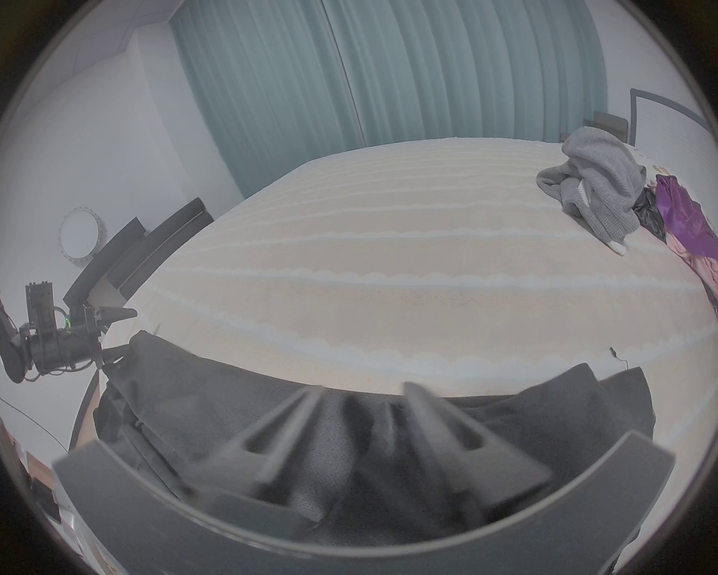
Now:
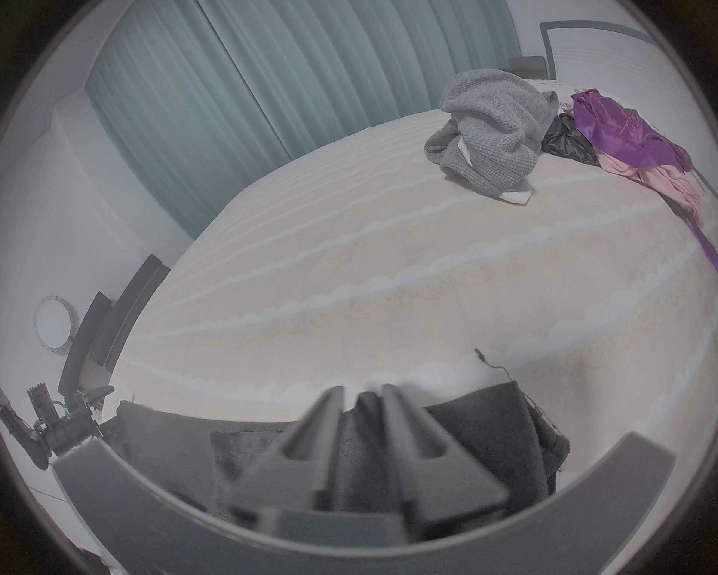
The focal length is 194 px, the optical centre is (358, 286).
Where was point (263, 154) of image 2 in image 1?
[338, 131]
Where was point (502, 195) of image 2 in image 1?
[609, 243]
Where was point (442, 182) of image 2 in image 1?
[561, 214]
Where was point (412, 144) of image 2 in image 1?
[518, 168]
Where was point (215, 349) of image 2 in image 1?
[319, 301]
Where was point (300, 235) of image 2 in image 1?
[424, 214]
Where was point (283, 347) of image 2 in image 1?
[441, 316]
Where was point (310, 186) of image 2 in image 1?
[412, 173]
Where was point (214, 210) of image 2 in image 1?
[272, 173]
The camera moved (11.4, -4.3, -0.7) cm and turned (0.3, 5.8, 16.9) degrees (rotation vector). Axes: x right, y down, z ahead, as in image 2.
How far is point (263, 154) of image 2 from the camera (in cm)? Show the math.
In image 1: (338, 131)
Lens distortion: too large to triangulate
Depth by eye ~ 114.3 cm
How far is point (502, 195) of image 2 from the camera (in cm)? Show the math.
In image 1: (609, 243)
Lens distortion: too large to triangulate
Depth by eye ~ 15.0 cm
